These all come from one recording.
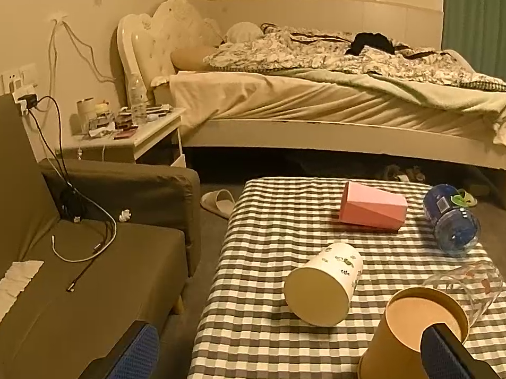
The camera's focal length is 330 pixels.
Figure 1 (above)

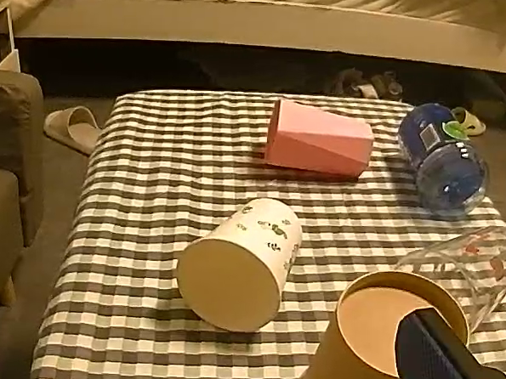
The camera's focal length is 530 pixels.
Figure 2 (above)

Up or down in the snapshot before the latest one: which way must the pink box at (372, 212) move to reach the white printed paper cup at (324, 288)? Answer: Down
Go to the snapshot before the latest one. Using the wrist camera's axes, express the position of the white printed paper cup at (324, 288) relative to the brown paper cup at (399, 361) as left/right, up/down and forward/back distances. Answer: 5.0 cm to the left / 4.4 cm up / 8.5 cm forward
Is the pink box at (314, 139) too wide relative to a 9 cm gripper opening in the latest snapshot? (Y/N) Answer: N
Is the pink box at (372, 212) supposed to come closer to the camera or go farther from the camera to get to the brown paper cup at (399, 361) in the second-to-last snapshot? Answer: Closer
